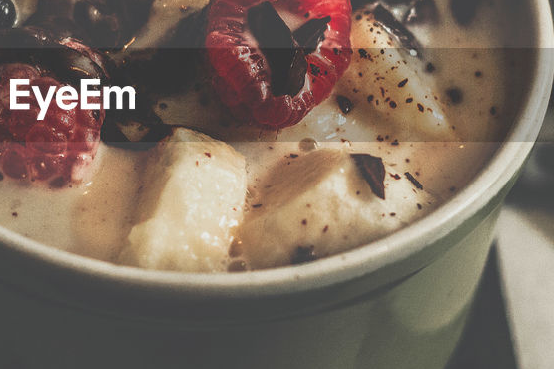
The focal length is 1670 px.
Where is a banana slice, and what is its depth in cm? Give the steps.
Location: (324, 208)
Edge pixels: (238, 231), (421, 185)
Size in the image = √((421 - 238)² + (231 - 185)²) = 189 px
True size ≈ 2.4 cm
Distance from the camera = focal length × true size / size in the image = 1670 × 2.4 / 189 = 21.2 cm
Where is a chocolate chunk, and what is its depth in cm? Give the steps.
Location: (278, 49)
Edge pixels: (258, 4), (297, 93)
Size in the image = √((297 - 258)² + (93 - 4)²) = 97 px
True size ≈ 1.2 cm
Distance from the camera = focal length × true size / size in the image = 1670 × 1.2 / 97 = 20.7 cm
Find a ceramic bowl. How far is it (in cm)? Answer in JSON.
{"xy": [153, 327], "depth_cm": 20.1}
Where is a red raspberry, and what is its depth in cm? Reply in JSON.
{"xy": [296, 1], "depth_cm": 21.2}
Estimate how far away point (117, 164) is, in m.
0.219
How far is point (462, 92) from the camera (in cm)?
23.1
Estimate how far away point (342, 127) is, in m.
0.224
